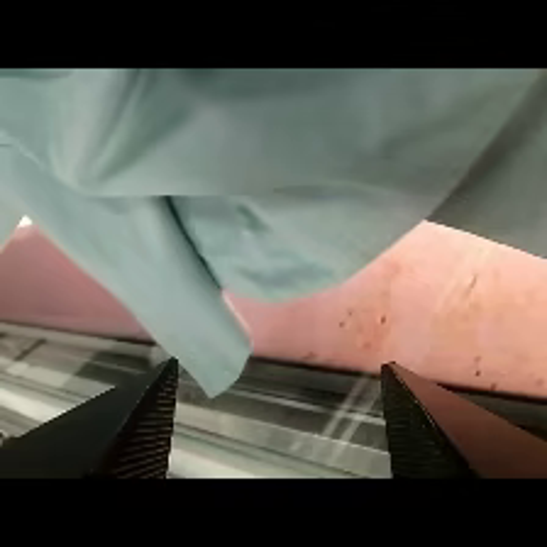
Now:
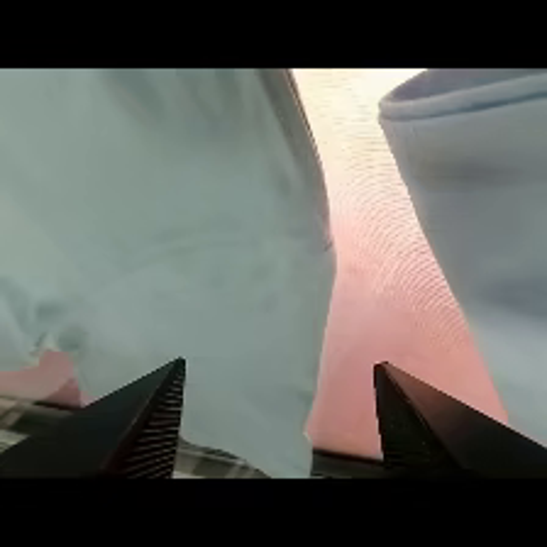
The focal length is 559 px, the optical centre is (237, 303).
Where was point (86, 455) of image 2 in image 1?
on the gripper
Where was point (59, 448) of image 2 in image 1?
on the gripper
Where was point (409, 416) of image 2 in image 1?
on the gripper
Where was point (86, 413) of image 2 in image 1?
on the gripper
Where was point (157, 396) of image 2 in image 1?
on the gripper
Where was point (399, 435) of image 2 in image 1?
on the gripper
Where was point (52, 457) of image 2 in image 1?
on the gripper
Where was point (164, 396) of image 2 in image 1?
on the gripper
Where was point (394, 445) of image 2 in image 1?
on the gripper
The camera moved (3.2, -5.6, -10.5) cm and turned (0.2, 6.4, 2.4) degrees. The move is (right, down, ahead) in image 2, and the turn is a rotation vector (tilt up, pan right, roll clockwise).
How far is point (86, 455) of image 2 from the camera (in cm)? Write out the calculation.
Match in image 1: it moves with the camera, so can't triangulate
Depth ≈ 10.5 cm
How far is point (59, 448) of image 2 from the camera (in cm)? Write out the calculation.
Match in image 1: it moves with the camera, so can't triangulate
Depth ≈ 10.7 cm
